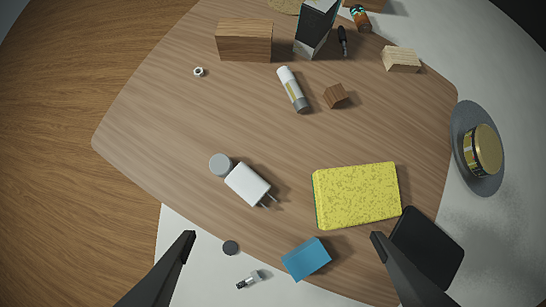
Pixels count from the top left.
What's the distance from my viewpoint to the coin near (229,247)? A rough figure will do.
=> About 9 in.
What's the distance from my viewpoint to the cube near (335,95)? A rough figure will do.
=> About 11 in.
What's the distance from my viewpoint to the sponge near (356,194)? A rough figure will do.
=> About 9 in.
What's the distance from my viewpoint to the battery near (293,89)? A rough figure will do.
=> About 11 in.
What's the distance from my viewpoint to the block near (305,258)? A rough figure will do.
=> About 8 in.
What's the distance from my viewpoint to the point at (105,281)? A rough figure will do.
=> About 35 in.
